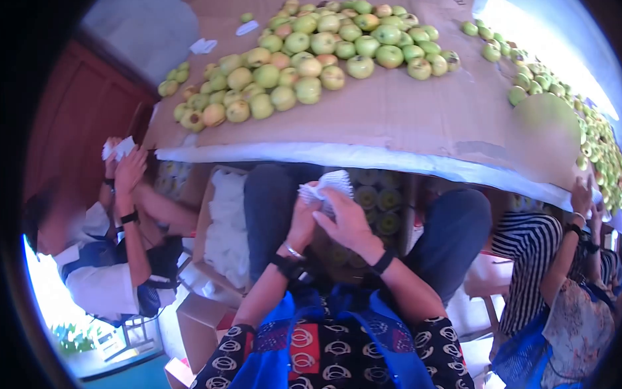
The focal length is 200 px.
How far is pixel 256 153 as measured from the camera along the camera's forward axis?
1.563 feet

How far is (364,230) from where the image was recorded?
357mm

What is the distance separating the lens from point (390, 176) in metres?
0.684

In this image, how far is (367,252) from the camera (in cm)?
34.5

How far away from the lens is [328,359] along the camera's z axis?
8.01 inches

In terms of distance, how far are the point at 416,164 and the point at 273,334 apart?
1.341 ft

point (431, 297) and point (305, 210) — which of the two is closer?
point (431, 297)

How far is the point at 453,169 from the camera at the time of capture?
353 mm

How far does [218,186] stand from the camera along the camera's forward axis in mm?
700

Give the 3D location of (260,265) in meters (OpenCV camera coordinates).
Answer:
(-0.107, 0.145, 0.393)

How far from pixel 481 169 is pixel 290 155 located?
0.441 metres

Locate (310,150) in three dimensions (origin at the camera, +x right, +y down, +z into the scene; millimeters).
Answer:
(-2, -98, 445)

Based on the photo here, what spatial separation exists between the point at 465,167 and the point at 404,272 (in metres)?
0.263

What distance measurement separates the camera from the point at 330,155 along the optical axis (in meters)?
0.437

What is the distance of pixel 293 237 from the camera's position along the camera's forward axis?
382 millimetres

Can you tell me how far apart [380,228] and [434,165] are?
34.7 cm

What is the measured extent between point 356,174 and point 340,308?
496 mm

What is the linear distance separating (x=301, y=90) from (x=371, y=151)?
0.209 meters

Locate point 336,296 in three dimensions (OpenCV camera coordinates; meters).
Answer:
(0.044, 0.187, 0.338)

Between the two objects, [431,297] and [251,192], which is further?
[251,192]
